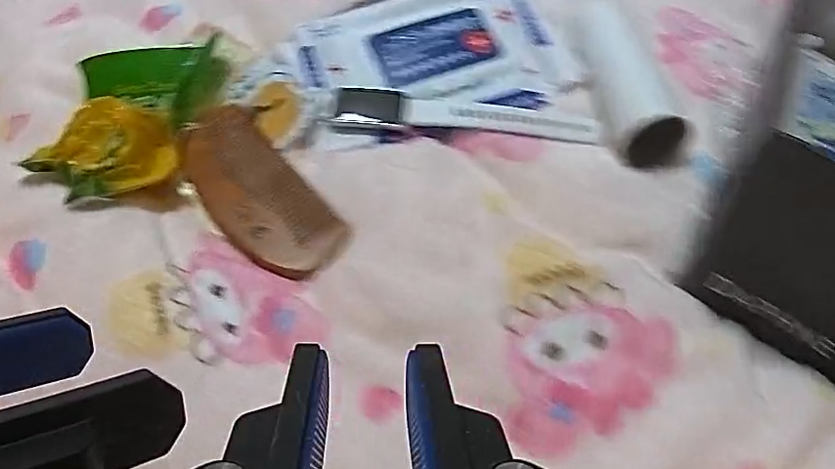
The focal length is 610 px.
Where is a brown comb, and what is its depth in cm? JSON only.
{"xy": [244, 183], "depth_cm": 31.1}
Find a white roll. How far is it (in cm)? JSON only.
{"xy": [641, 121], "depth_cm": 27.7}
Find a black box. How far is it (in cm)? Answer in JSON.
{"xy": [820, 262], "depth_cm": 18.8}
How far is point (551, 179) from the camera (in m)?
0.295
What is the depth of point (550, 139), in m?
0.312
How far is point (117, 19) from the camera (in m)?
0.417
